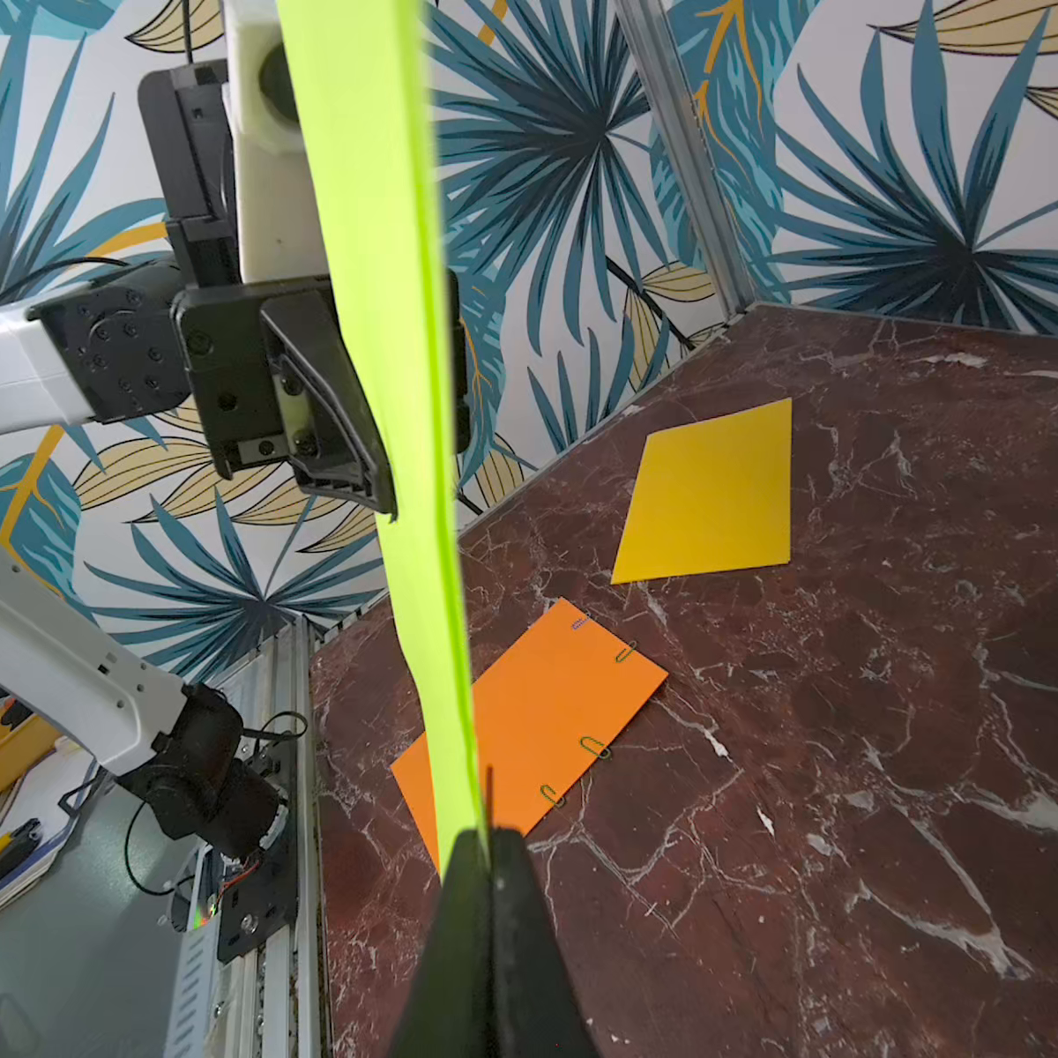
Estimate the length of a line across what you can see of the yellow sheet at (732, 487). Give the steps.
Real span ≈ 14.4 cm
Endpoints: (631, 500), (789, 481)
Span in pixels = sqrt((789 - 631)^2 + (500 - 481)^2) = 159 px
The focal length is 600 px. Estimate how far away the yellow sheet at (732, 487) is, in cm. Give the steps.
Depth = focal length * real span / span in pixels = 600 * 14.4 / 159 = 54.3 cm
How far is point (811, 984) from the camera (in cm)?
27.8
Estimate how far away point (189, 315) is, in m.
0.191
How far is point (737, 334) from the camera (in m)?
0.729
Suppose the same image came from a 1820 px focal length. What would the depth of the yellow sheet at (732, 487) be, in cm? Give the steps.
Depth = focal length * real span / span in pixels = 1820 * 14.4 / 159 = 164.8 cm
